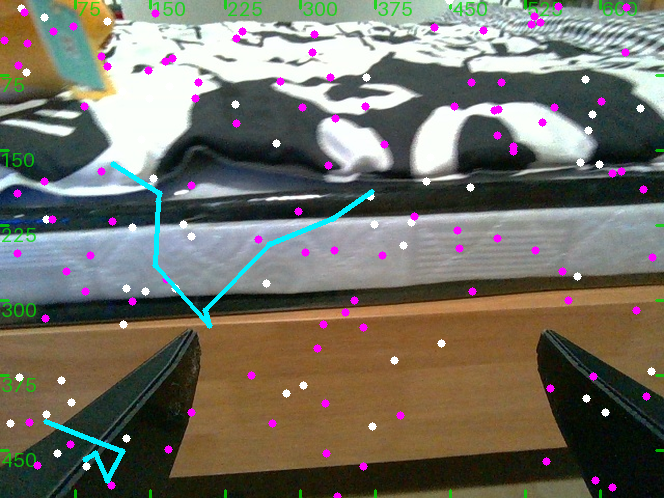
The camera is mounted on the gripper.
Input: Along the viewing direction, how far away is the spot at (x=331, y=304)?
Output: About 11.2 inches.
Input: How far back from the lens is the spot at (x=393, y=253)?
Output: About 10.6 inches.
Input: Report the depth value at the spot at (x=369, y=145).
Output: About 10.3 inches.
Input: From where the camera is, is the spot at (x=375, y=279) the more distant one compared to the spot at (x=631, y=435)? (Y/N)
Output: Y.
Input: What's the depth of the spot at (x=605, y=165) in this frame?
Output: About 10.7 inches.
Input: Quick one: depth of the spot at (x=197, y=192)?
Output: About 10.0 inches.
